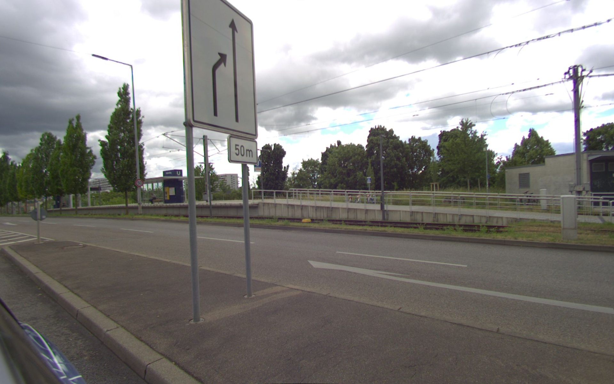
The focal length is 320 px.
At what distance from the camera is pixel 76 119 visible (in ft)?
107

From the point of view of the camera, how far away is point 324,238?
10591 millimetres

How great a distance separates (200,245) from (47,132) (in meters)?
43.4

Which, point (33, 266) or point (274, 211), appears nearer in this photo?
point (33, 266)

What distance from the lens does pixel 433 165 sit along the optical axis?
41665 mm

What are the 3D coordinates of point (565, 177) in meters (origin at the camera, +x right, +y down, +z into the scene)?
(20.01, -0.96, 24.24)

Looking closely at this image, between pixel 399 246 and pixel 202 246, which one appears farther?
pixel 202 246

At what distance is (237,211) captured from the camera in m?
25.6

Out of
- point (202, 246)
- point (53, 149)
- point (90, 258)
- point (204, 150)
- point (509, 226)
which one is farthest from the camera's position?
point (53, 149)

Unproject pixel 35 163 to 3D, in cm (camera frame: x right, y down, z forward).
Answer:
(-3221, -325, 3858)

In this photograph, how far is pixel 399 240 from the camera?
1006 centimetres

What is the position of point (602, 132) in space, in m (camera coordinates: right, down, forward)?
(37.88, -7.24, 40.23)

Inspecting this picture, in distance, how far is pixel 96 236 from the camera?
42.2 ft

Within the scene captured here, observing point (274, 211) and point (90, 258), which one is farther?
point (274, 211)

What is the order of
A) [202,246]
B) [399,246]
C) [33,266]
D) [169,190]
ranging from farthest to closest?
1. [169,190]
2. [202,246]
3. [399,246]
4. [33,266]

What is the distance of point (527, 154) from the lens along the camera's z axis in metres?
42.6

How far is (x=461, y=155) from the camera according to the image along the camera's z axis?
1152 inches

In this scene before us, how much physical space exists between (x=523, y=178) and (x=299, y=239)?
27.1m

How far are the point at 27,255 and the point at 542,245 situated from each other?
1292 cm

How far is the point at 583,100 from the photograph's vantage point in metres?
16.8

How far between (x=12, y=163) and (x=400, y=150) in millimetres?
67463

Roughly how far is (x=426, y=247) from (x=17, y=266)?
965 cm

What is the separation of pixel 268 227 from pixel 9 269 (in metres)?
8.71
